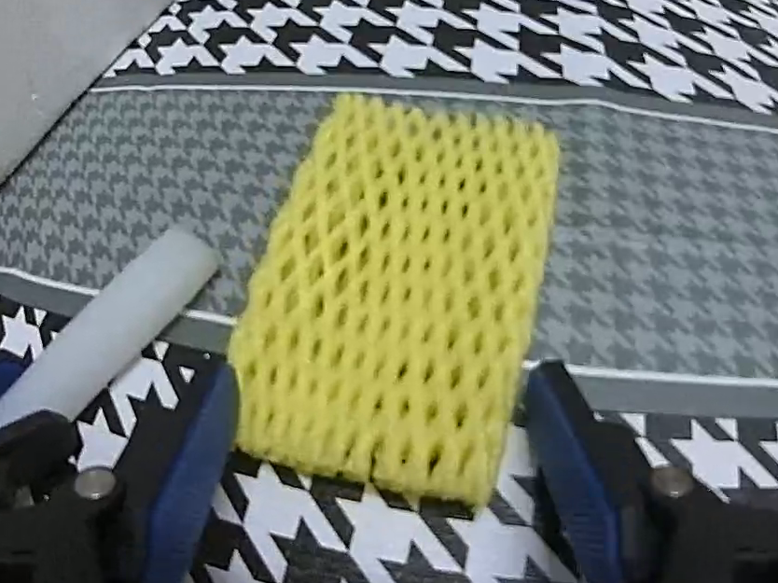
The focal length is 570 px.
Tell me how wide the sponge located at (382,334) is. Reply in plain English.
About 6.9 centimeters.
